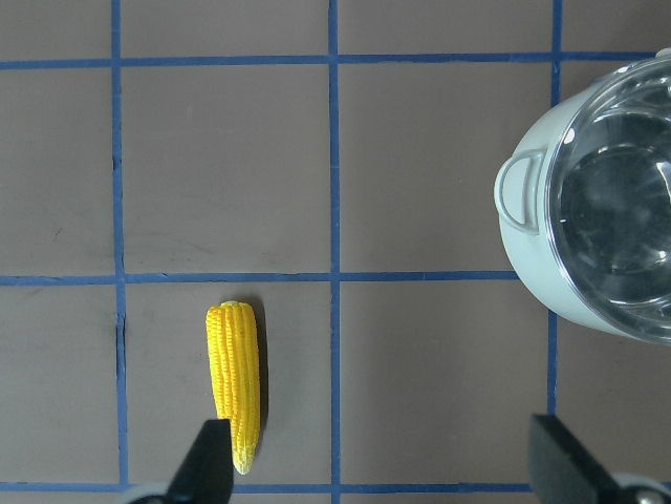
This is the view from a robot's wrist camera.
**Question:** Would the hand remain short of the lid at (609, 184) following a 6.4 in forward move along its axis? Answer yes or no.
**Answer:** yes

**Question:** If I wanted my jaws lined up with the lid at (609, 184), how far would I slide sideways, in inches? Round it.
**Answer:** 10 in to the right to line up with the lid at (609, 184).

